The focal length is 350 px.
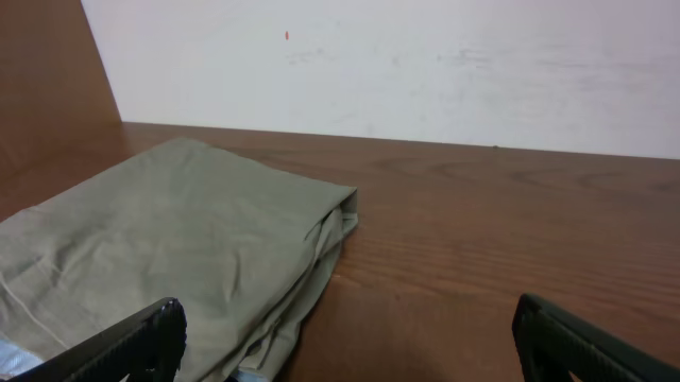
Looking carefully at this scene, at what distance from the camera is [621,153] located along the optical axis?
56.3 cm

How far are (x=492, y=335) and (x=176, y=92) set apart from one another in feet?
2.079

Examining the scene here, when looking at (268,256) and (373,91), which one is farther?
(373,91)

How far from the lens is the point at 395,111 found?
1.924ft

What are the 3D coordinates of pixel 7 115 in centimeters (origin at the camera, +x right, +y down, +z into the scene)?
(-48.8, -11.2, 49.8)

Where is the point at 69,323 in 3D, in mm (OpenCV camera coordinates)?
(-150, 72, 187)

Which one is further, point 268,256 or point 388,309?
point 388,309

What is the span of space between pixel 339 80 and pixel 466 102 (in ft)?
0.696

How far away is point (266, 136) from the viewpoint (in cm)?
62.8

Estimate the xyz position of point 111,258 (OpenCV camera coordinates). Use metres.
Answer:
(-0.156, 0.045, 0.230)

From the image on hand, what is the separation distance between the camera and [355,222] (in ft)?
1.269

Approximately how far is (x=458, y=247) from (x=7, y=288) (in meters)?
0.361

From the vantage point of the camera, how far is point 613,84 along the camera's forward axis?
0.513 m

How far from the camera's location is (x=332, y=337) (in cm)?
27.5

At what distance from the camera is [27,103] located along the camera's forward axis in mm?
520

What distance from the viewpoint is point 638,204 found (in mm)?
443

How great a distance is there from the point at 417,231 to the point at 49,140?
602 mm

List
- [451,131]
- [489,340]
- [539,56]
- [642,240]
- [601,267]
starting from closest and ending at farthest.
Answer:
[489,340] < [601,267] < [642,240] < [539,56] < [451,131]

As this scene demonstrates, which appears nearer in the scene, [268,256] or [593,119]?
[268,256]

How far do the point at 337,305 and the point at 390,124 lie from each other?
37.8 centimetres

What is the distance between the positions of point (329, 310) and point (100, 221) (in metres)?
0.195

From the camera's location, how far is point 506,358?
10.25 inches

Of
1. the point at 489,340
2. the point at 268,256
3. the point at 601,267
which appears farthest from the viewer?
the point at 601,267
